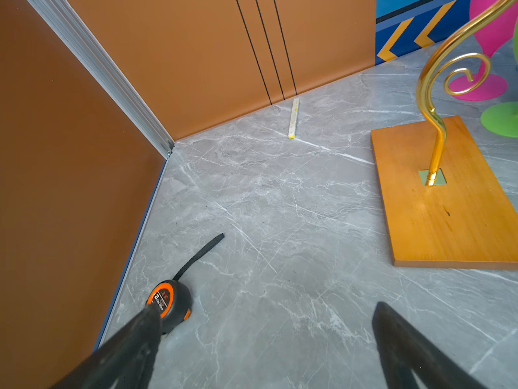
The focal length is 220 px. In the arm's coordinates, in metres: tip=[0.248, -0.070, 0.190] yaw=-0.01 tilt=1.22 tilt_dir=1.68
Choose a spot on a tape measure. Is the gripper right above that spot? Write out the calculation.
Tape measure: pixel (170, 295)
Where the gripper would land: (321, 365)
Error right in the picture ≈ -0.183 m
Error up in the picture ≈ 0.074 m
Picture right, in the arm's axes = (cos(yaw), sin(yaw)) = (cos(-0.01), sin(-0.01)) = (1.000, -0.010)
Picture up, in the arm's axes = (-sin(yaw), cos(yaw)) = (0.010, 1.000)
Move = error right × picture right + error up × picture up = -0.183 × (1.000, -0.010) + 0.074 × (0.010, 1.000) = (-0.182, 0.076) m
New position = tip + move = (0.248, -0.070) + (-0.182, 0.076) = (0.066, 0.006) m
Distance to move = √((-0.182)² + 0.076²) = 0.197 m
Lined up (within 0.02 m)? 0.197 ≥ 0.02, so no
